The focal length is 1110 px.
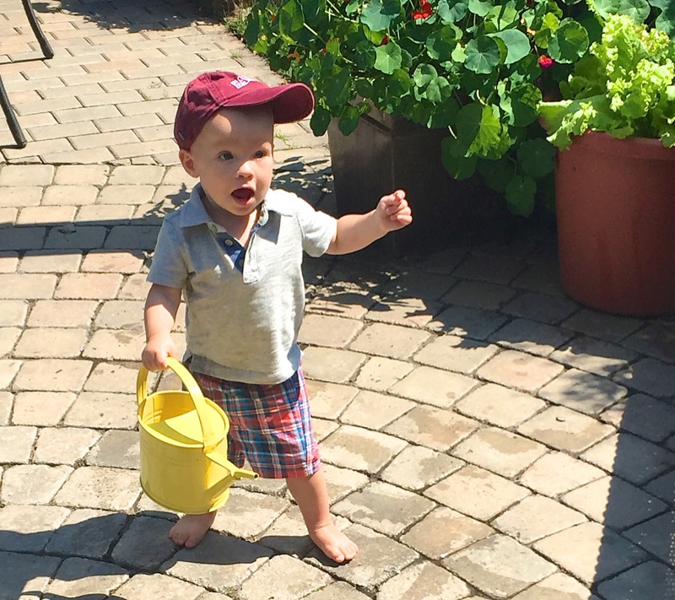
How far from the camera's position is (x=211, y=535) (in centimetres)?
335

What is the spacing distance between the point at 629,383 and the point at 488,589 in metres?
1.26

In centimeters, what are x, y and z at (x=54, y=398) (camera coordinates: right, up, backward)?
(-105, -37, -411)

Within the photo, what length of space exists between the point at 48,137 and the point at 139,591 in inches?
160

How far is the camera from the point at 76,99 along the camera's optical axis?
23.8 feet

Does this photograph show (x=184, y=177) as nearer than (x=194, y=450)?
No

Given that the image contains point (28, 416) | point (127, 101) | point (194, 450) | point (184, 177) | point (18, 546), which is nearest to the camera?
point (194, 450)

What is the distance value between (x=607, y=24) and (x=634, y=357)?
1293 millimetres

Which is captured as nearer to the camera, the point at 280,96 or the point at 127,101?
the point at 280,96

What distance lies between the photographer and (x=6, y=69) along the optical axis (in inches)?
308

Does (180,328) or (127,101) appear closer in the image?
(180,328)

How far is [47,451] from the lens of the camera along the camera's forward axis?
3.79 metres

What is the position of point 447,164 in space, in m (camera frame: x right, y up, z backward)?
(0.46, 0.57, -4.66)

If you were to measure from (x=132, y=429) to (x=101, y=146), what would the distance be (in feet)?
9.70

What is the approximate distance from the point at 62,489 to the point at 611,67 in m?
2.54

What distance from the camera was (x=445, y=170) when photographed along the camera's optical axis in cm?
501

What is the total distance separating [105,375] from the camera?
425cm

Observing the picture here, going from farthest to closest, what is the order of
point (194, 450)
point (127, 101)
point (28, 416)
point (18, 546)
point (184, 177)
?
point (127, 101)
point (184, 177)
point (28, 416)
point (18, 546)
point (194, 450)

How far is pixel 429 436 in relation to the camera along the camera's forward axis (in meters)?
3.80

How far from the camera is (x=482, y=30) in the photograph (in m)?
4.43

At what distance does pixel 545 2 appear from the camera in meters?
4.52

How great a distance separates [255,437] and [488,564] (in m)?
0.76

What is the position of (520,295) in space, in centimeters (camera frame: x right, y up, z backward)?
(78, 2, -471)
